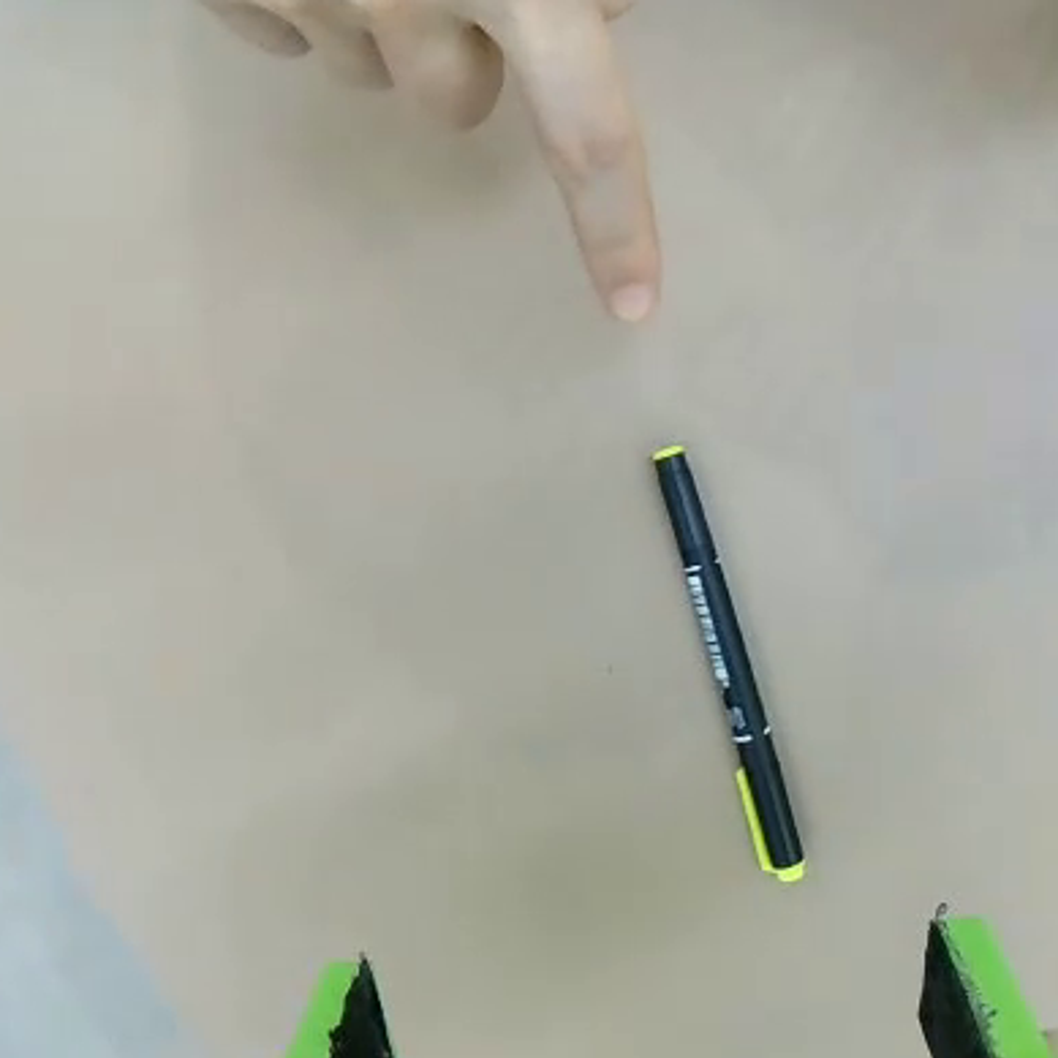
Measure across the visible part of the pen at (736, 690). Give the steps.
Actual size: about 13.4 cm
Edge pixels: (673, 446), (786, 880)
Apparent size = sqrt((786 - 673)^2 + (880 - 446)^2) = 448 px
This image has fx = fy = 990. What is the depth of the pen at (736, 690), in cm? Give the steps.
Distance from the camera = focal length * actual size / apparent size = 990 * 13.4 / 448 = 29.6 cm
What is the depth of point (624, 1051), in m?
0.315
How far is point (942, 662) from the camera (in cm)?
28.5
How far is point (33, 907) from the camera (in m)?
1.324
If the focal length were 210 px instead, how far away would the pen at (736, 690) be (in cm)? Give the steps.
Distance from the camera = focal length * actual size / apparent size = 210 * 13.4 / 448 = 6.3 cm
